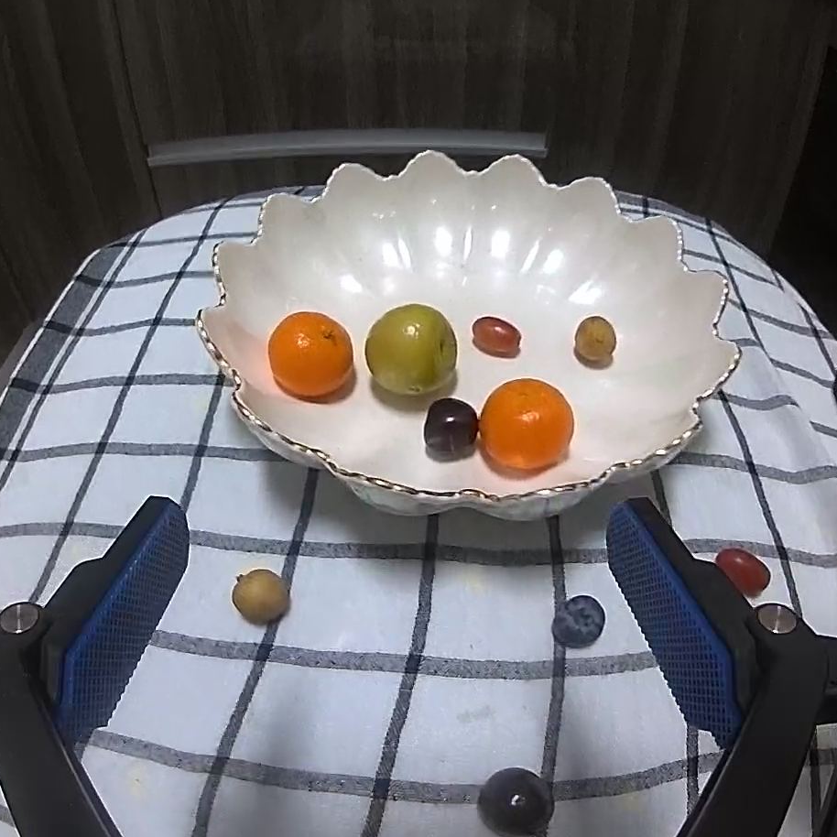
**Question:** Which of the green fruit seen at x=409, y=349 or the blueberry could be slid left, as the camera sees it, without getting any closer to the other?
(A) the green fruit
(B) the blueberry
**Answer:** (A)

**Question:** From the camera's view, the space between the blueberry and the dark plum lies on which side of the dark plum, left or right?
(A) left
(B) right
**Answer:** (B)

**Question:** If you push the small brown fruit seen at x=594, y=337 toward the centre of the photo, on which side of it are you, left or right?
(A) left
(B) right
**Answer:** (B)

**Question:** If this picture were rotated 90 degrees counterclockwise, which of the blueberry or the green fruit seen at x=409, y=349 would be further left?
(A) the green fruit
(B) the blueberry
**Answer:** (A)

**Question:** Turned a quarter turn counterclockwise, would the dark plum sit above the small brown fruit seen at x=594, y=337 in the picture?
(A) no
(B) yes
**Answer:** (A)

